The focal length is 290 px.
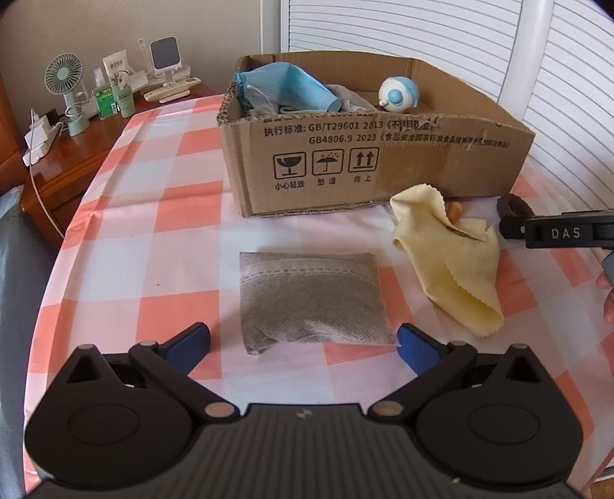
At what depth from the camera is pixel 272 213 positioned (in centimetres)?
20.5

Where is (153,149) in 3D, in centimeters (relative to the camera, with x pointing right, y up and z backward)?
(-17.2, 12.4, -27.8)

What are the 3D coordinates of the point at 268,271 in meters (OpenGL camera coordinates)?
(-0.020, -0.008, -0.159)

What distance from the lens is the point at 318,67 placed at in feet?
1.083

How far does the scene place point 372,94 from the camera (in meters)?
0.356

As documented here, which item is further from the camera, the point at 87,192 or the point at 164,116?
the point at 164,116

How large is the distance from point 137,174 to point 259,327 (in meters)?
0.218

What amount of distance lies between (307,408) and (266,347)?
0.301 ft

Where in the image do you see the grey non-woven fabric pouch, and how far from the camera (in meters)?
(311, 299), 0.144 meters

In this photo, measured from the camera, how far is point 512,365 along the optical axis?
0.232ft

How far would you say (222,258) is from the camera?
0.187 metres

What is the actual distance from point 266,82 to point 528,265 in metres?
0.287

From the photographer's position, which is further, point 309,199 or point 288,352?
point 309,199

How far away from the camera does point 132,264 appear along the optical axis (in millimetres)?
181

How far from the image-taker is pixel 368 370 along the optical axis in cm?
14.1

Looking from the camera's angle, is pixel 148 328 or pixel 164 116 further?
pixel 164 116

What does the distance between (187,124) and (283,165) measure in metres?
0.225

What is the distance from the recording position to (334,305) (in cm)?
14.3
